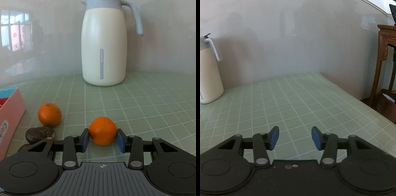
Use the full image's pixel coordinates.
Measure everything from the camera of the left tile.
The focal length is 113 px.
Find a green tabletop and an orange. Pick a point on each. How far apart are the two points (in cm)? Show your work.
Green tabletop: pixel (156, 108), depth ≈ 22.4 cm
Orange: pixel (103, 130), depth ≈ 12.9 cm
Offset across the image ≈ 11.5 cm
Depth offset = 22.4 − 12.9 = 9.5 cm
Straight-line distance = √(offset across the image² + depth offset²) = √(11.5² + 9.5²) = 14.9 cm
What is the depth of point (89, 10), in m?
0.209
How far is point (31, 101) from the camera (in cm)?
24.7
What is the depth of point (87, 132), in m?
0.130
